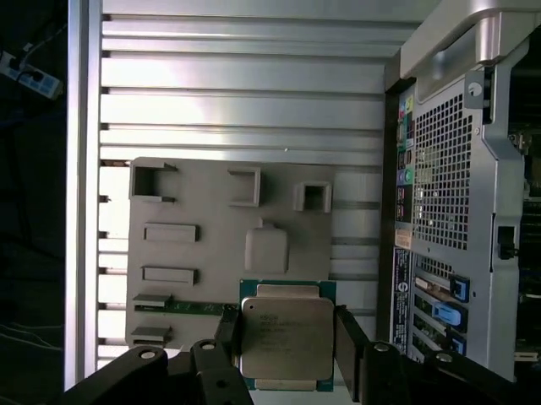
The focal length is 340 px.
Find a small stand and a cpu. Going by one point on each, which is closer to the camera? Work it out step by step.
Small stand: pixel (266, 248), depth ≈ 22.1 cm
Cpu: pixel (286, 337), depth ≈ 15.1 cm
Comparison: 15.1 < 22.1
Closer: cpu
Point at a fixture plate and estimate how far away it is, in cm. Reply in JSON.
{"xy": [202, 220], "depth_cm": 35.9}
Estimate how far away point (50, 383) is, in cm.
122.4
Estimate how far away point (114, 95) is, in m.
0.364
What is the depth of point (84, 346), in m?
0.372
